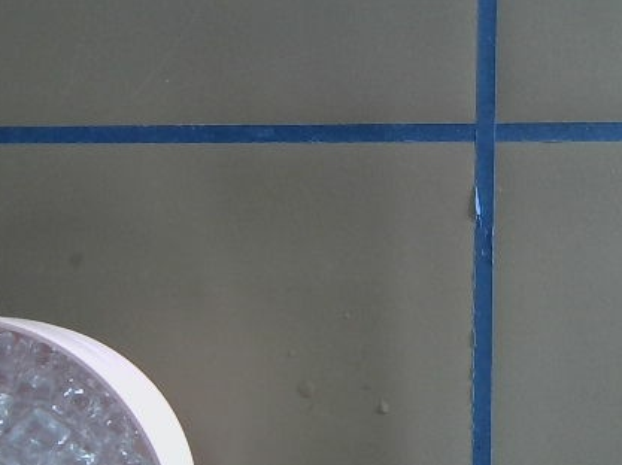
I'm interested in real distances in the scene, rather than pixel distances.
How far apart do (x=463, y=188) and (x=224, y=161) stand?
0.134 m

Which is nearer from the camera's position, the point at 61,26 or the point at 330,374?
the point at 330,374

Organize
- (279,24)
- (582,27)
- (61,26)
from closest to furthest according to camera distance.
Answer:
1. (582,27)
2. (279,24)
3. (61,26)

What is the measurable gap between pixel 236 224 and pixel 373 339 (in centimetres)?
10.0

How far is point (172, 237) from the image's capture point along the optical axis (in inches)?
15.77

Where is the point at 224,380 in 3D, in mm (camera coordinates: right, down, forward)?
(-48, 83, 396)

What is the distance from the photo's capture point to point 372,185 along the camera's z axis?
37.7 centimetres

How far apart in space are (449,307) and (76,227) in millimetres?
218

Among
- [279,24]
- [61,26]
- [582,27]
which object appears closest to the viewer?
[582,27]

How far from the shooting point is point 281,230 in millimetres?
388

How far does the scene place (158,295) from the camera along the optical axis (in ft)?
1.322

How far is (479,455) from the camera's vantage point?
369 mm

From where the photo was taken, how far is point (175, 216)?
400 mm

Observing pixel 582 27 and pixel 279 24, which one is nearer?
pixel 582 27

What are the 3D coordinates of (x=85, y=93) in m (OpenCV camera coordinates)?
(-0.129, -0.081, 0.409)

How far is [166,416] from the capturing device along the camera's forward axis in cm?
33.6

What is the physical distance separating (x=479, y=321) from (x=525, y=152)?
9.4 cm

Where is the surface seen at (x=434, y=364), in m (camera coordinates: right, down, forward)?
(0.067, 0.072, 0.372)

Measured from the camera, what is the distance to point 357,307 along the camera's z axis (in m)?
0.380

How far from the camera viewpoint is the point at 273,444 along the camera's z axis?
391mm

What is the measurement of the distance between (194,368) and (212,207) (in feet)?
0.300

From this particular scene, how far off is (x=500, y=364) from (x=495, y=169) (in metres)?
0.105

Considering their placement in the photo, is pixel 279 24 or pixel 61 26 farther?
pixel 61 26
